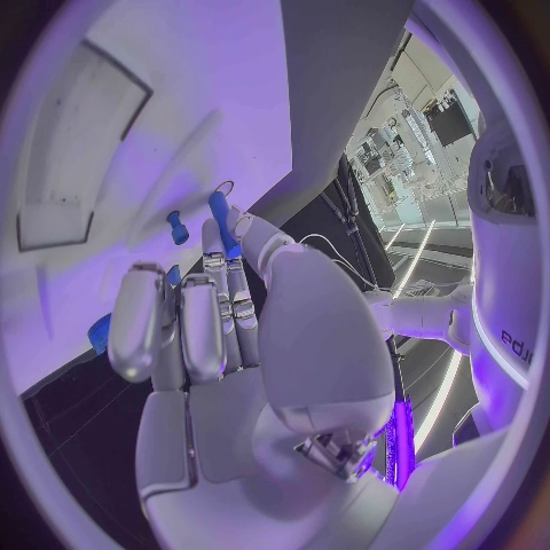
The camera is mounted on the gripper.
If you measured from the camera, would the surface at x=327, y=196 or the surface at x=202, y=163 be closer?
the surface at x=202, y=163
From where this photo was taken, how far away is the surface at x=281, y=203 in metres? No need to be exact.
0.34m
From this vantage point, how far off is the surface at x=315, y=199 in metres? No need to be exact.
0.63m
